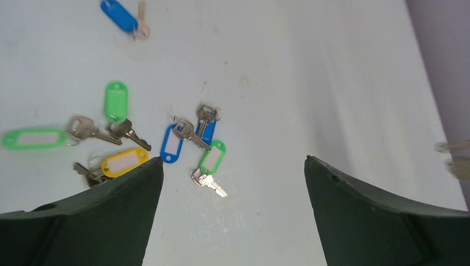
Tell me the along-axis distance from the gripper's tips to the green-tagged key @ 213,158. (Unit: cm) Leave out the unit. 9.3
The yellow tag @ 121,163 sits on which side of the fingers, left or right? left
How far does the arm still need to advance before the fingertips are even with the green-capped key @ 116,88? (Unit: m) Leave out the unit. 0.132
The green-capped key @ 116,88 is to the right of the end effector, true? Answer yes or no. No.
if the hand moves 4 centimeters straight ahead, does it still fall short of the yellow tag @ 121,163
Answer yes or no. Yes.
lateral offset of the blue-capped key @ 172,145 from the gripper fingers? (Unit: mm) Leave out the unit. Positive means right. -77
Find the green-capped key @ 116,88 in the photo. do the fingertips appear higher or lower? Lower.
